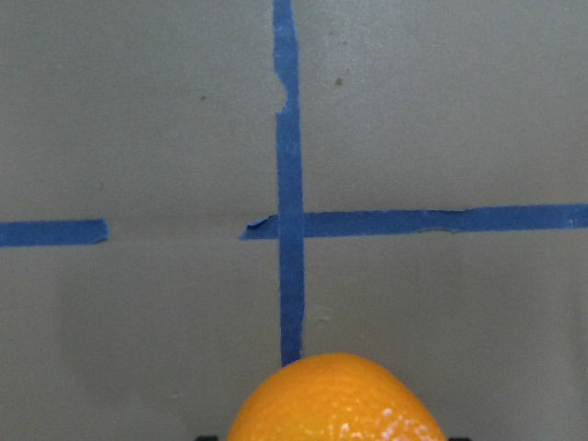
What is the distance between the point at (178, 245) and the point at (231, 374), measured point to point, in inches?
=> 2 inches.
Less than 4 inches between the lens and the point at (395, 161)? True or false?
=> False.
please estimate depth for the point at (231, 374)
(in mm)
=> 167 millimeters.
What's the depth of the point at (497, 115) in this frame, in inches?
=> 7 inches.
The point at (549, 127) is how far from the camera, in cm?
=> 17 centimeters.
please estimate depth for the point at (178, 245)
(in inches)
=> 7 inches.
